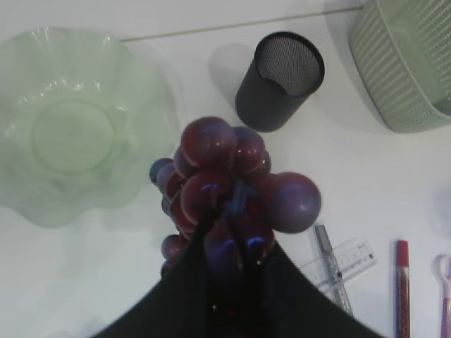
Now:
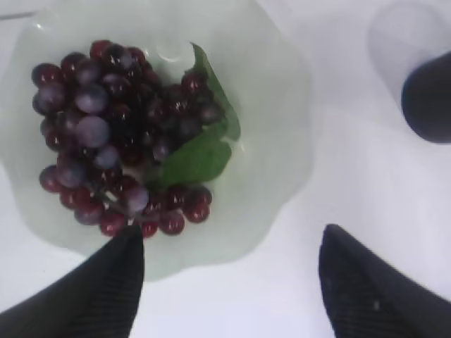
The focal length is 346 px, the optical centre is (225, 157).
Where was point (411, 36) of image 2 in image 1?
[238, 68]
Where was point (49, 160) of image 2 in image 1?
out of view
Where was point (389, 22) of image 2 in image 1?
[222, 61]
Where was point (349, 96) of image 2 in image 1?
[200, 106]
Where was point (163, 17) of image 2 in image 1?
[63, 60]
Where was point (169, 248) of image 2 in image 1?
[73, 214]
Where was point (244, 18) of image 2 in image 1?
[115, 57]
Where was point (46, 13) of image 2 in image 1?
out of view
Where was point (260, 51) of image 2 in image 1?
[129, 76]
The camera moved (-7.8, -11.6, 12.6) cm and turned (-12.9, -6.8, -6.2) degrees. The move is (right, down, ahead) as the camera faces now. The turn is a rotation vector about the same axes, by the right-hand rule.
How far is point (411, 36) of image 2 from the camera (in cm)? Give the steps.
Match in image 1: (238, 68)
Lens distortion: small
Corrected for the turn = (238, 68) rotated by (12.9, 6.8, 6.2) degrees = (298, -19)
Parallax in x = 298 - 411 = -113 px
Pixels from centre = 298 - 225 = 73 px
Depth = (focal length * move right - pixels from centre * move ahead) / parallax = (346 * (-7.8) - 73 * 12.6) / (-113) = (-2698.8 - 919.8) / (-113) = -3618.6 / (-113) = 32.0 cm
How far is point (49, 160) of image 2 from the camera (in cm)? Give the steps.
Match in image 1: out of view, so can't triangulate
Estimated depth: about 23.6 cm
